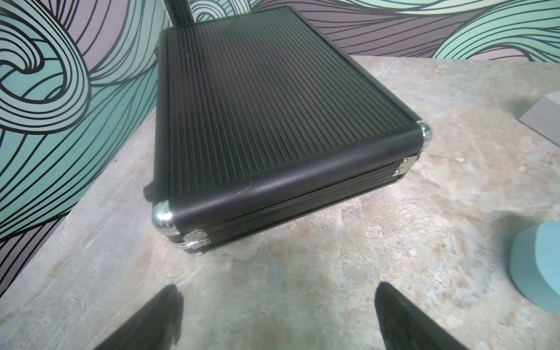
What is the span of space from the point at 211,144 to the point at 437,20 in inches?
15.90

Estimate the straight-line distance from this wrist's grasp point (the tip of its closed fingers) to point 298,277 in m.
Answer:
0.071

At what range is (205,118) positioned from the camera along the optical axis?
0.177m

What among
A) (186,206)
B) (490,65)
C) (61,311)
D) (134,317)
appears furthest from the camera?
(490,65)

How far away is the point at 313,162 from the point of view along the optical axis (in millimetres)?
142

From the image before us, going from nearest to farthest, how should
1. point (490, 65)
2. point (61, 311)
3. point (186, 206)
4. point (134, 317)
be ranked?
point (134, 317) < point (186, 206) < point (61, 311) < point (490, 65)

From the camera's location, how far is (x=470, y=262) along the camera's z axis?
0.159 metres

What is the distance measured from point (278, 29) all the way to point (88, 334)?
0.359 metres

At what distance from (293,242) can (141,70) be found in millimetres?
364

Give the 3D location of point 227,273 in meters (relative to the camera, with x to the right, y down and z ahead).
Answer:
(-0.041, 0.074, 0.164)

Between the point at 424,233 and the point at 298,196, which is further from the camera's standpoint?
the point at 424,233

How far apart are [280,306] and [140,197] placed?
18.2cm

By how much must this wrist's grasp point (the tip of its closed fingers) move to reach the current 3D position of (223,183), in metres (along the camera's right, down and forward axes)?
(-0.036, -0.047, 0.040)

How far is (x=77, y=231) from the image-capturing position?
0.647 ft

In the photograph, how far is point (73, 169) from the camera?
23.8 centimetres

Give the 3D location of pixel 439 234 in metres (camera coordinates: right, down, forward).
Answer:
(0.143, 0.046, 0.172)

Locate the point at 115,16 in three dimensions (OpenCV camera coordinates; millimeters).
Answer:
(-230, -218, 281)

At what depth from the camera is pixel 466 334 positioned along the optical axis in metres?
0.134

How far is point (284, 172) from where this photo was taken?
13.9 cm

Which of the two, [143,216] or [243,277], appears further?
[143,216]

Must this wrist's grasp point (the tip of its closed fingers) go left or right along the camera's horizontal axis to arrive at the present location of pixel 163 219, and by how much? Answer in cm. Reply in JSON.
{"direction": "left", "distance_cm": 7.4}

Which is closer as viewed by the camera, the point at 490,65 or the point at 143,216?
the point at 143,216

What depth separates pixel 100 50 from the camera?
0.264 meters

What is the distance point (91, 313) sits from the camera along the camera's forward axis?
0.154 m

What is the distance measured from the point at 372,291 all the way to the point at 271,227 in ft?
0.304

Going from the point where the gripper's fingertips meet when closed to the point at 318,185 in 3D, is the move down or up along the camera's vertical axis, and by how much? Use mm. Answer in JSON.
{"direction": "up", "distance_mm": 46}

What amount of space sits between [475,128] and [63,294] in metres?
0.453
